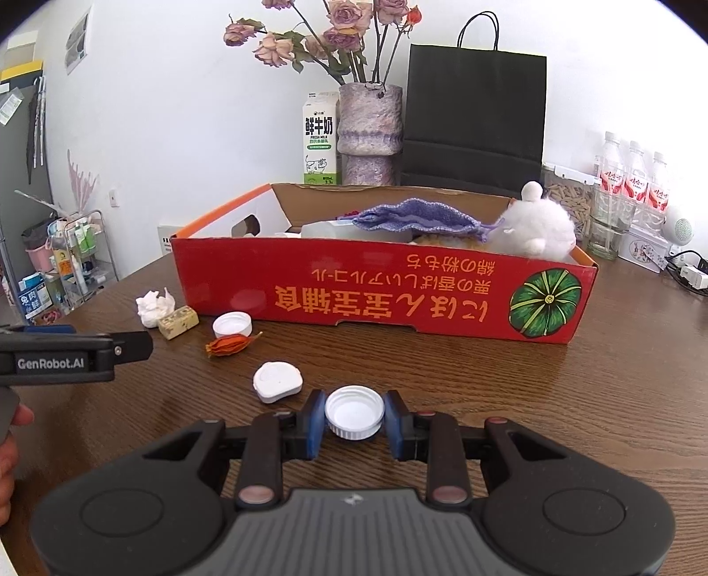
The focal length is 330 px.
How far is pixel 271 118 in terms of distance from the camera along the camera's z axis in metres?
0.72

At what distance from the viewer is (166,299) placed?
0.843 ft

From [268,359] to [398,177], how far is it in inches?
21.29

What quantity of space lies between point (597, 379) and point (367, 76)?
2.002ft

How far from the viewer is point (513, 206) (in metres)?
0.20

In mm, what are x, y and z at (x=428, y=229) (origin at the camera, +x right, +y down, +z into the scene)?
(47, -59, 203)

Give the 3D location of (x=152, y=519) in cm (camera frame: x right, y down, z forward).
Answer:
(-3.5, 3.5, 4.2)

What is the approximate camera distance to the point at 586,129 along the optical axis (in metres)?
0.45

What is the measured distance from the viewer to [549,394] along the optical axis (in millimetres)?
186

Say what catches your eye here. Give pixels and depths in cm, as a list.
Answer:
- dried flower (230, 344): 21.6 cm
- red box (384, 293): 22.5 cm
- wooden table (620, 398): 17.5 cm
- counter (575, 421): 16.5 cm
- white ribbed cap (354, 412): 13.3 cm

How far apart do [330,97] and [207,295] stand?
551 mm

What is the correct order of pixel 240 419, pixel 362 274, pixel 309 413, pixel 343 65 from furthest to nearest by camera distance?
1. pixel 343 65
2. pixel 362 274
3. pixel 240 419
4. pixel 309 413

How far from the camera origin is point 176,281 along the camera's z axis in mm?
325

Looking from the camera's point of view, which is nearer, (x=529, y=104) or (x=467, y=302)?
(x=467, y=302)

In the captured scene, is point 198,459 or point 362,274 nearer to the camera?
point 198,459

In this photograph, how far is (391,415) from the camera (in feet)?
0.37

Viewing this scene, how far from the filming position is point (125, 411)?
0.17 metres

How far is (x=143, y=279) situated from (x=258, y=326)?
8.01 inches
